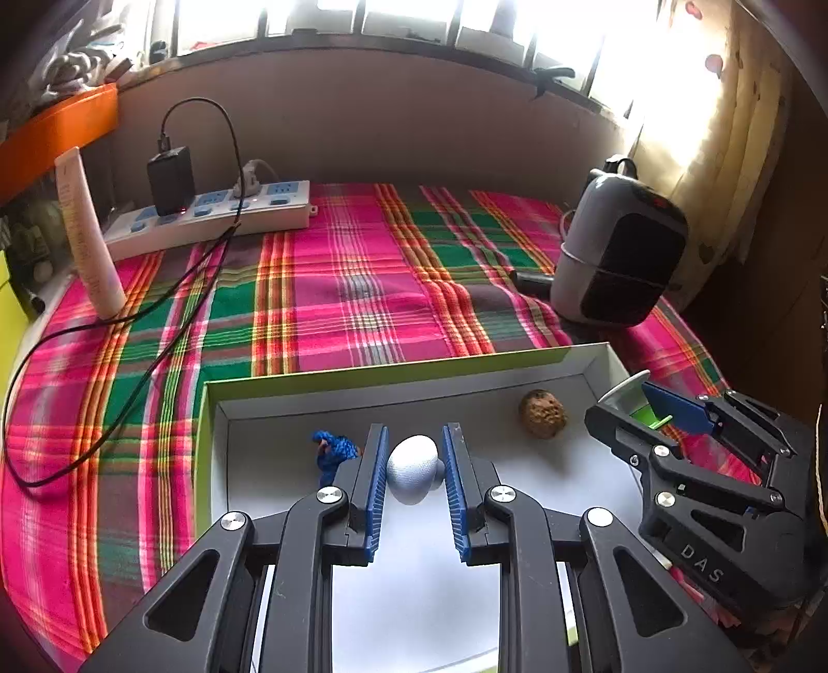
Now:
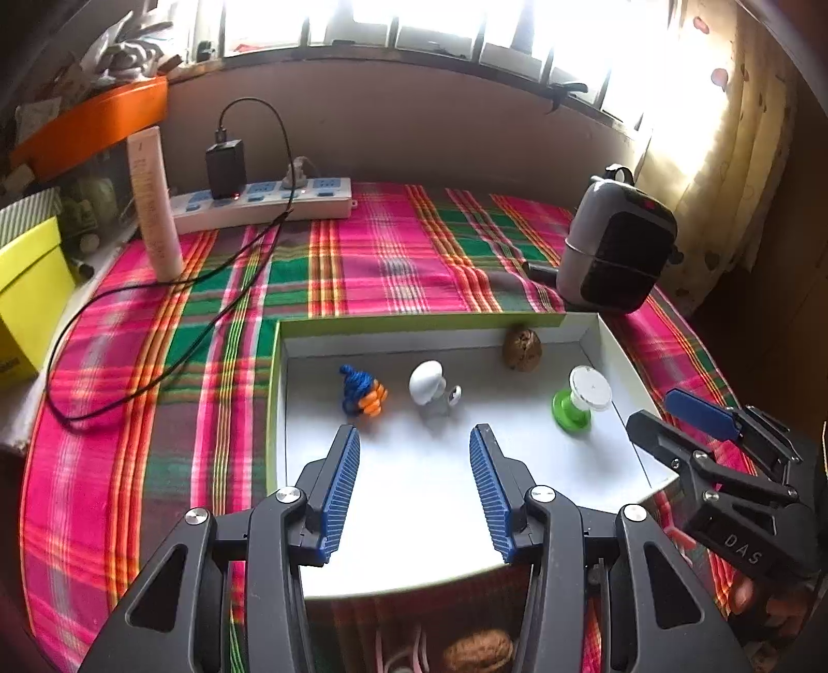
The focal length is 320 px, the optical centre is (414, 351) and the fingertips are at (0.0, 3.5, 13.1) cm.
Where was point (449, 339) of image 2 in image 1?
[430, 389]
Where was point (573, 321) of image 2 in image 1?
[578, 354]
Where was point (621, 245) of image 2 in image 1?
[628, 252]
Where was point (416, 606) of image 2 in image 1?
out of view
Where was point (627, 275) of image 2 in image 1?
[634, 287]
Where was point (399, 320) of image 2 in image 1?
[361, 371]
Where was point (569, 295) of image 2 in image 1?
[566, 311]
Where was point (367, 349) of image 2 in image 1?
[321, 407]
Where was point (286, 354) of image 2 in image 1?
[224, 417]
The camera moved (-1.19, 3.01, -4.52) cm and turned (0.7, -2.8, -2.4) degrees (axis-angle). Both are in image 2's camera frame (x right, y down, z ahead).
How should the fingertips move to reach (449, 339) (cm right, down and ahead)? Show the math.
Match in image 1: (430, 389)
Lens distortion: small
Corrected for the turn = (430, 389) rotated by (-0.7, 2.8, 2.4) degrees = (444, 394)
Disparity in y = 394 - 339 = 55 px
Pixels from centre = 394 - 351 = 43 px
Depth = (focal length · move down - pixels from centre · move ahead) / disparity = (320 · 3.01 - 43 · (-4.52)) / 55 = (963.2 - (-194.36)) / 55 = 1157.56 / 55 = 21.0 cm
Right of the camera = (x - centre x) · depth / focal length = (449 - 414) · 21.0 / 320 = 2.3 cm
Down from the camera = (y - centre y) · depth / focal length = (339 - 351) · 21.0 / 320 = -0.8 cm
Offset = (right, down, depth) - fingertips = (2.3, -0.8, 21.0) - (0.0, 3.5, 13.1) = (2.3, -4.3, 7.9) cm
Between the fingers? no
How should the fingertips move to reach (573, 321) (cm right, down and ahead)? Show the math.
Match in image 1: (578, 354)
Lens distortion: too large to triangulate
Estimated depth ≈ 22.9 cm
Right of the camera ≈ 12.6 cm
Down from the camera ≈ -2.4 cm
Offset = (right, down, depth) - fingertips = (12.6, -2.4, 22.9) - (0.0, 3.5, 13.1) = (12.6, -5.9, 9.8) cm
Between the fingers? no
